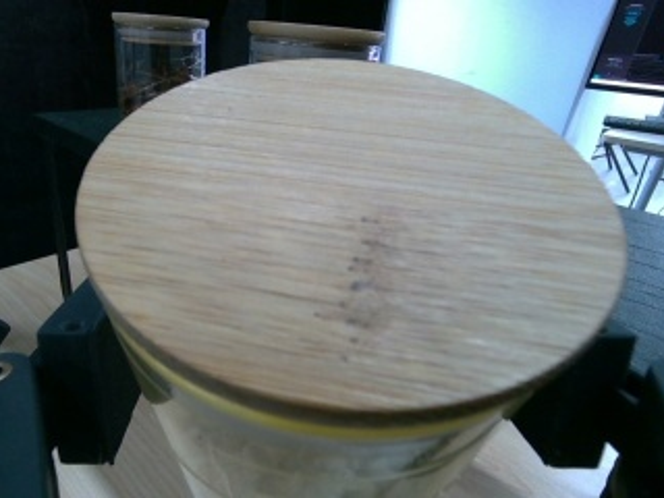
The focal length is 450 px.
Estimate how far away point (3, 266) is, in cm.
129.6
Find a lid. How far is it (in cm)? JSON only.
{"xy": [264, 28], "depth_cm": 20.3}
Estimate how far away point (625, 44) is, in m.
1.391
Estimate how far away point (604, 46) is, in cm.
141.9
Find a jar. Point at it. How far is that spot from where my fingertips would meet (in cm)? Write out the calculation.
Where the fingertips would meet: at (304, 274), depth: about 11.2 cm
Jar: at (158, 40), depth: about 30.2 cm
Forward = object depth - fingertip depth = 30.2 - 11.2 = 19.0 cm
Right of the fingertips: about -8.3 cm
Down from the fingertips: about -14.6 cm
Total distance = sqrt(forward^2 + right^2 + down^2) = sqrt(19.0^2 + (-8.3)^2 + (-14.6)^2) = 25.4 cm
